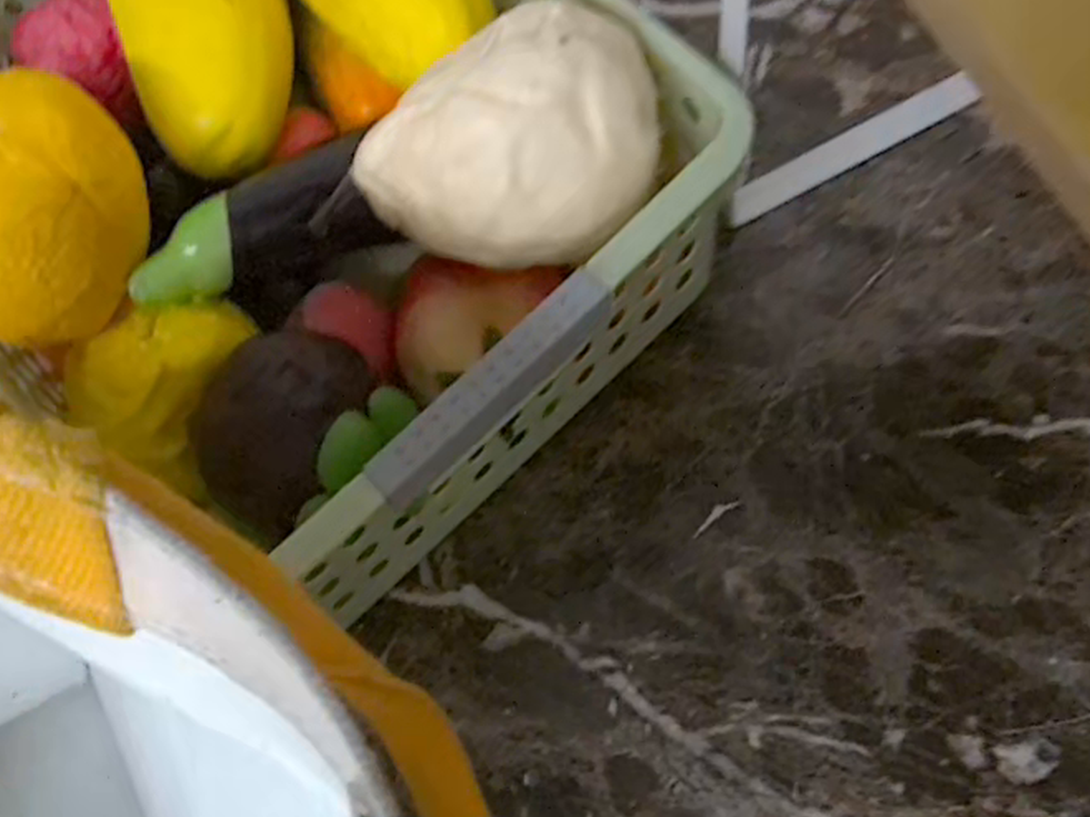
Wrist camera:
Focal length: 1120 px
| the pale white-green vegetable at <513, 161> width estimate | 7.8 centimetres |
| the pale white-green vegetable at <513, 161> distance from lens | 29.9 centimetres |
